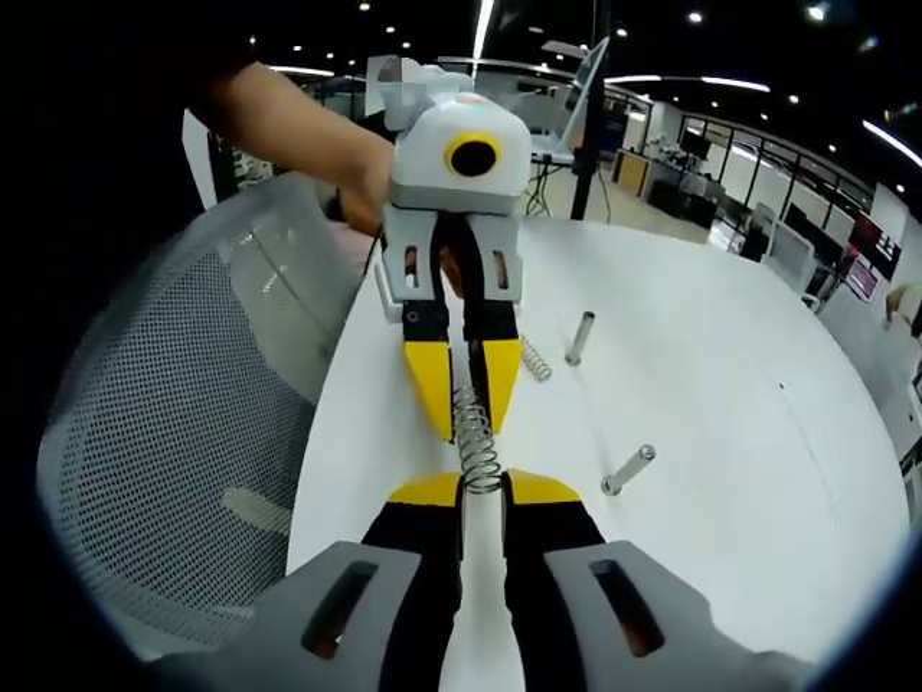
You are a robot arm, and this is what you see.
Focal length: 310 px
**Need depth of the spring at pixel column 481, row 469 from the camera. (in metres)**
0.123 m.

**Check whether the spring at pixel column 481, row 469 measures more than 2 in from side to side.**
No.

